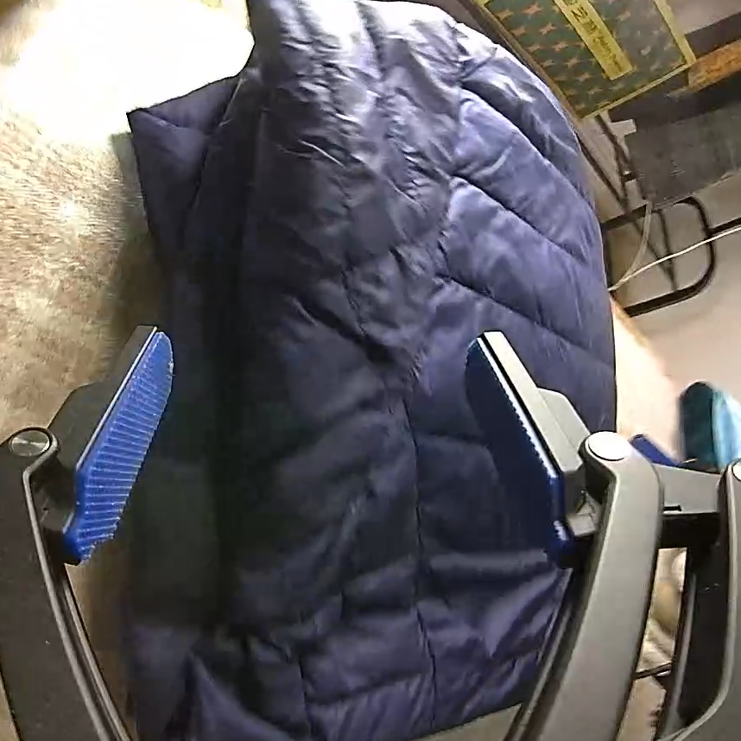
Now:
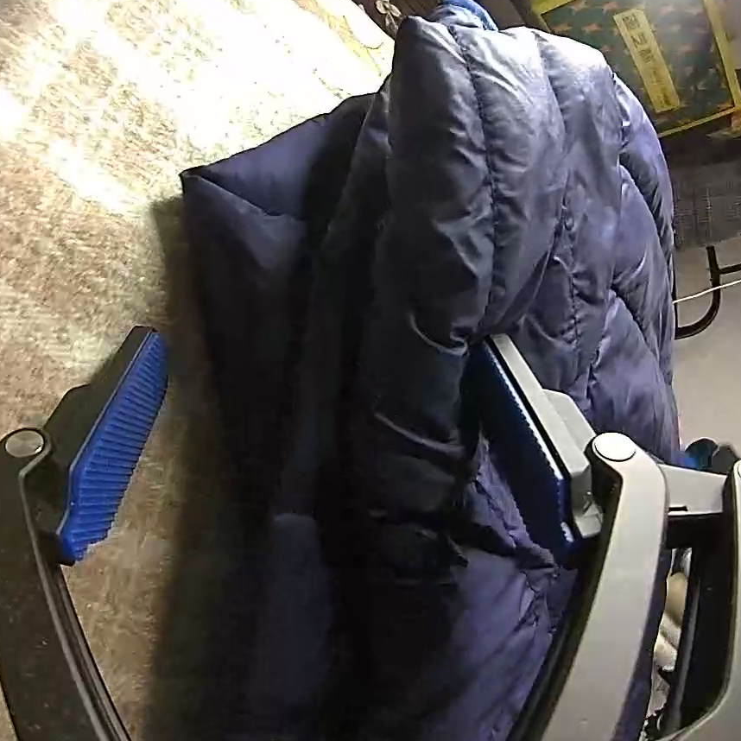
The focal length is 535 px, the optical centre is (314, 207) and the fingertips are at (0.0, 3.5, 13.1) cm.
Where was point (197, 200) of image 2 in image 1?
[142, 137]
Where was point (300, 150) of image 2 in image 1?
[209, 102]
